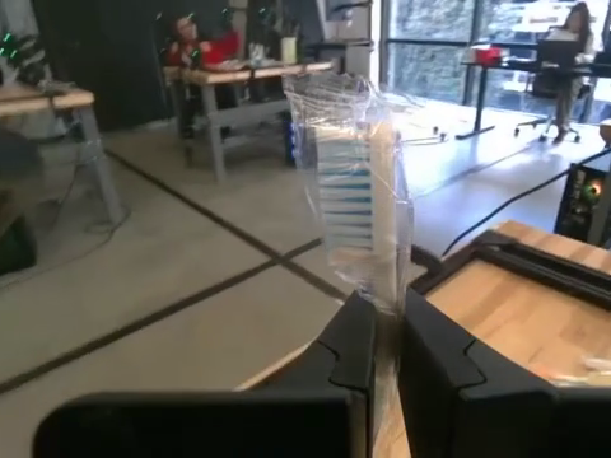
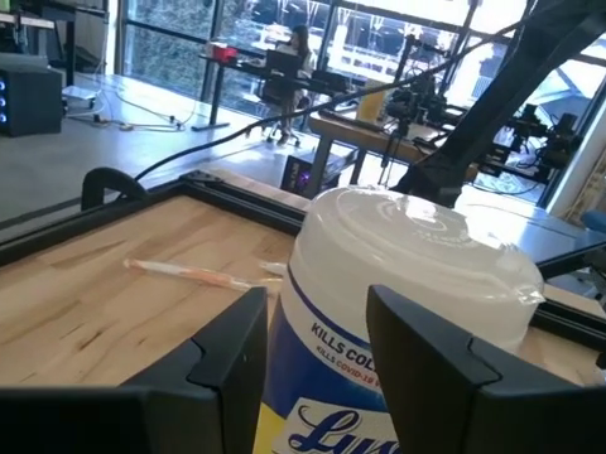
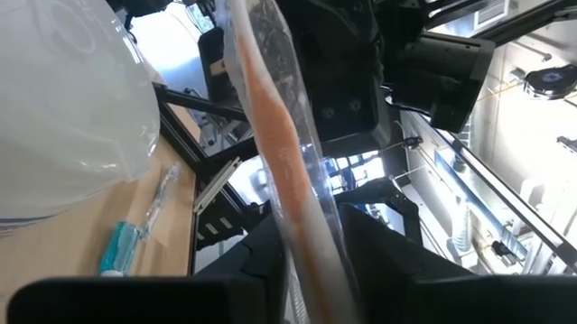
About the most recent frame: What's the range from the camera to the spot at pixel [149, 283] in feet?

0.1 feet

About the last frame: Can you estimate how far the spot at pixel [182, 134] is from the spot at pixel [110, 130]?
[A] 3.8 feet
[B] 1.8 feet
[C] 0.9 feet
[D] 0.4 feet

[B] 1.8 feet

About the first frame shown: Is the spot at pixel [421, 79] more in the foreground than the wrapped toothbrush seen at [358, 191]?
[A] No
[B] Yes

[A] No

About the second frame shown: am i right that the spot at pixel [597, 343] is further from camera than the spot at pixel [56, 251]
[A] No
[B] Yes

[B] Yes

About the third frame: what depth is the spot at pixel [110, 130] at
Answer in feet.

0.3 feet

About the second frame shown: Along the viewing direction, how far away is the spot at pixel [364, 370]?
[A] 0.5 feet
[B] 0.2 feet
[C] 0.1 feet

[A] 0.5 feet

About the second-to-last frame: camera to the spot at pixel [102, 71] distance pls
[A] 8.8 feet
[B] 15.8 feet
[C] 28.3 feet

[B] 15.8 feet

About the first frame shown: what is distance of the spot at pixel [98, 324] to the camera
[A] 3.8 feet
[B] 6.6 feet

[B] 6.6 feet

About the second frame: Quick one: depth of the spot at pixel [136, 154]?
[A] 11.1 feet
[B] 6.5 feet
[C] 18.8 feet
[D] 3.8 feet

[A] 11.1 feet

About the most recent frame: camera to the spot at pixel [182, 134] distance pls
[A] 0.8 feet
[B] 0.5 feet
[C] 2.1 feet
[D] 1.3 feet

[C] 2.1 feet

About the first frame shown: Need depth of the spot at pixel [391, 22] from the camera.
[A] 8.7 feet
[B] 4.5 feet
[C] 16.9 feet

[C] 16.9 feet

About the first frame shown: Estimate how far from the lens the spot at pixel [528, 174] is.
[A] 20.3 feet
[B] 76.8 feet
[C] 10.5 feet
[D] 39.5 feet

[C] 10.5 feet

